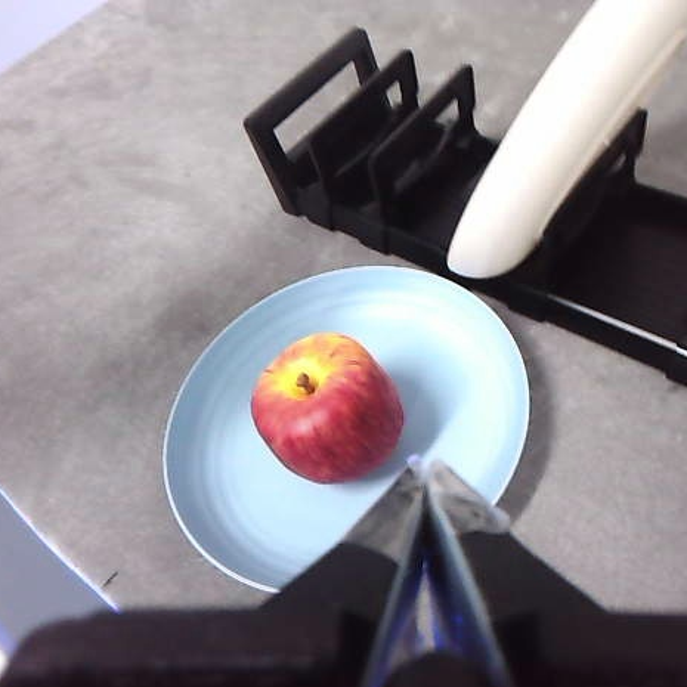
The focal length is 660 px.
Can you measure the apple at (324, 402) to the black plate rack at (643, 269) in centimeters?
around 21.6 centimetres
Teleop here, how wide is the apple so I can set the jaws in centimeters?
around 6.3 centimetres
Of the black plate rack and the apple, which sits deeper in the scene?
the black plate rack
